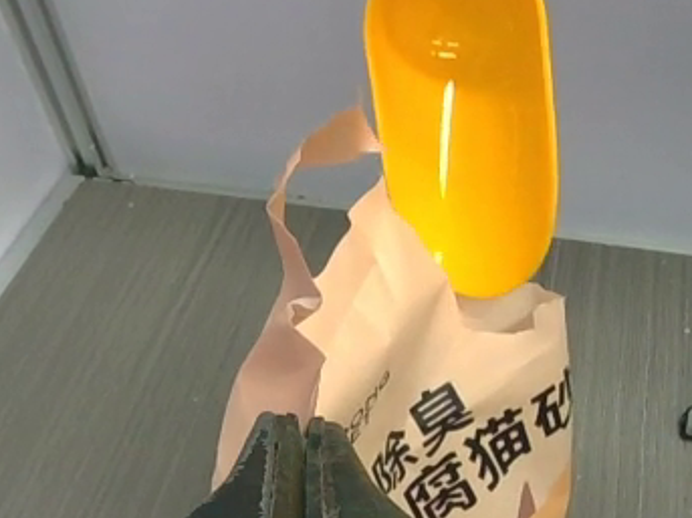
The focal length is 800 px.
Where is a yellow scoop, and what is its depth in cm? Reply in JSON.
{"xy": [454, 19], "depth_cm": 25.7}
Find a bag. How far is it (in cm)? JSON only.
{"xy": [446, 387], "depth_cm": 25.3}
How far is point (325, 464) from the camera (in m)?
0.116
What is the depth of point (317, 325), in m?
0.211
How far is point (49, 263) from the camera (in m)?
0.640
